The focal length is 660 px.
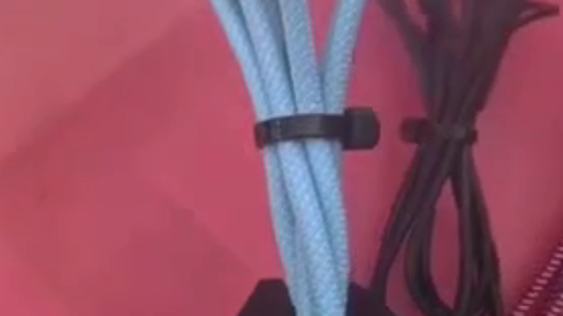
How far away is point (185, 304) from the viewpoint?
0.173 metres

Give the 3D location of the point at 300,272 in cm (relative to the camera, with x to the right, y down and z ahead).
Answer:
(0.3, 1.6, 9.2)

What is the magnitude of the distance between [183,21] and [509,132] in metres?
0.106

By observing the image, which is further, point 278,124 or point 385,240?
point 385,240

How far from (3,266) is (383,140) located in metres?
0.113

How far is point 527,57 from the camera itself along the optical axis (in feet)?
0.696

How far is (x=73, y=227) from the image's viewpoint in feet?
0.592

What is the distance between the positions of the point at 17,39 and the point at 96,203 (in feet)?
0.199

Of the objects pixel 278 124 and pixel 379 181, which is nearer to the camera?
pixel 278 124

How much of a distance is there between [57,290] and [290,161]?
0.351ft

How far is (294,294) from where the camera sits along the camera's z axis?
92 millimetres

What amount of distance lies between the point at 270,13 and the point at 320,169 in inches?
0.96

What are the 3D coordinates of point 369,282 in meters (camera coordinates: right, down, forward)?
(0.023, 0.033, 0.172)

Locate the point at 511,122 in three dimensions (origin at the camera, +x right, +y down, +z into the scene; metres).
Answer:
(0.069, -0.010, 0.203)

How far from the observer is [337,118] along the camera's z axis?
0.318ft

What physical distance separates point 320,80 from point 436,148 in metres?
0.079

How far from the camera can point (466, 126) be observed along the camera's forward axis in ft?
0.564

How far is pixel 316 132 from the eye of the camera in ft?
0.309

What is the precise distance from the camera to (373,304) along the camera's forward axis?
96 mm

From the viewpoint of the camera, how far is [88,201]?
0.184 m
